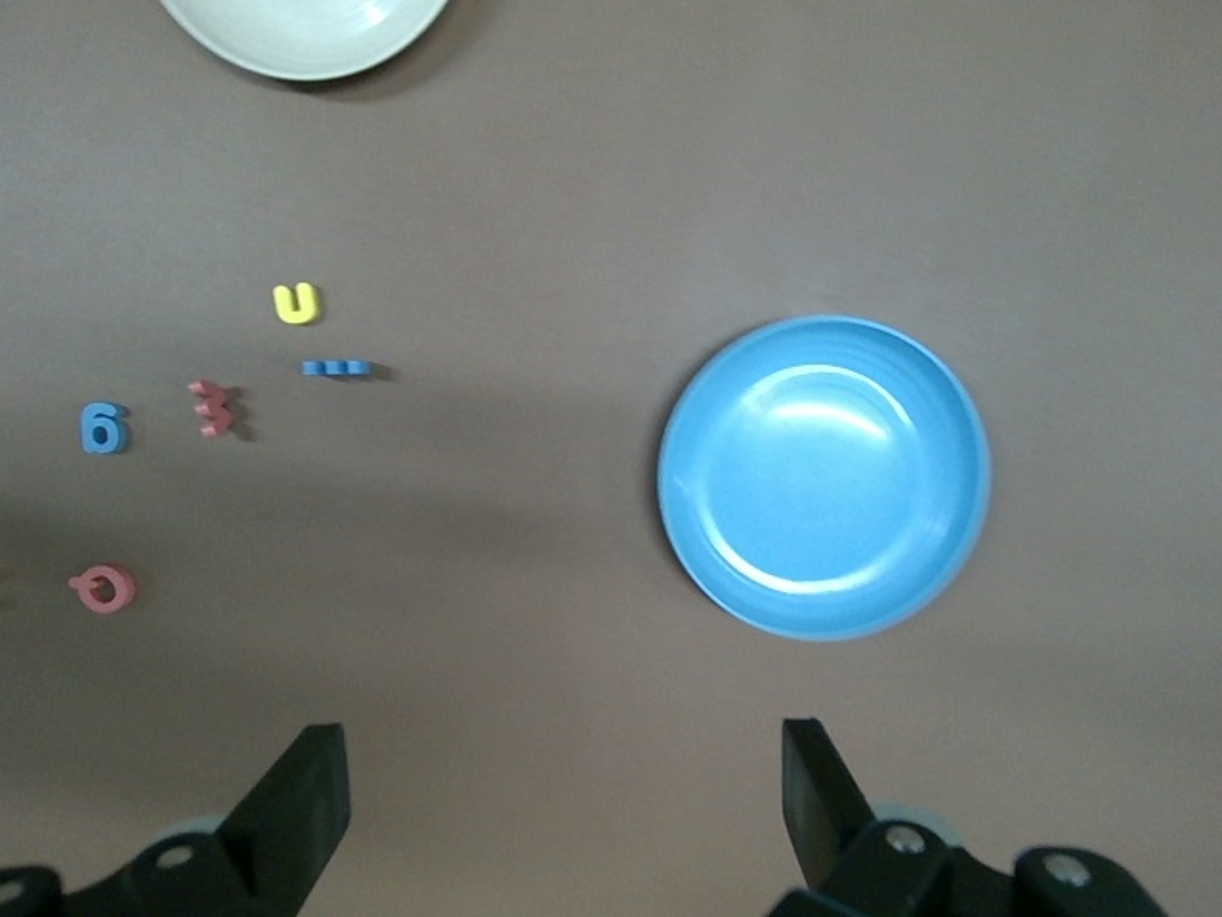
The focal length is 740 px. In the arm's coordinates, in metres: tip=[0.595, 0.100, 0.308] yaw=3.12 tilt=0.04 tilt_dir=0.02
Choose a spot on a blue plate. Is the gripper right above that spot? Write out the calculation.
Blue plate: pixel (825, 459)
Spot straight below the gripper: (614, 497)
Gap right in the image ~ 0.133 m
Gap up in the image ~ 0.023 m
Image right, in the arm's axes = (cos(yaw), sin(yaw)) = (cos(3.12), sin(3.12)) = (-1.000, 0.022)
Image up, in the arm's axes = (-sin(yaw), cos(yaw)) = (-0.022, -1.000)
Move = gap right * image right + gap up * image up = 0.133 * (-1.000, 0.022) + 0.023 * (-0.022, -1.000) = (-0.134, -0.020) m
Goal = tip + move = (0.595, 0.100) + (-0.134, -0.020) = (0.461, 0.080) m
Distance to move = sqrt((-0.134)**2 + (-0.020)**2) = 0.135 m
Lined up (within 0.02 m)? 0.135 >= 0.02, so no
